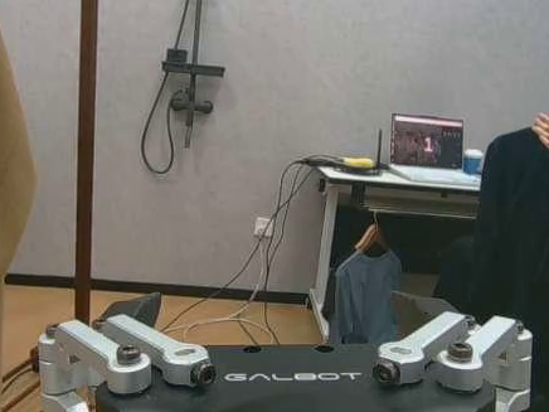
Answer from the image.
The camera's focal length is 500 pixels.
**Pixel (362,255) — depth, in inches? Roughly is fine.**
75

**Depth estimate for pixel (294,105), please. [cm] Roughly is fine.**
233

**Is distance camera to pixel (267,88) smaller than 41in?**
no

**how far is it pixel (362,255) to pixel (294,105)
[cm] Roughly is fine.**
82

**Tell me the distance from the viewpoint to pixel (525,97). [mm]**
2425

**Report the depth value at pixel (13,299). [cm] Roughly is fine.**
222

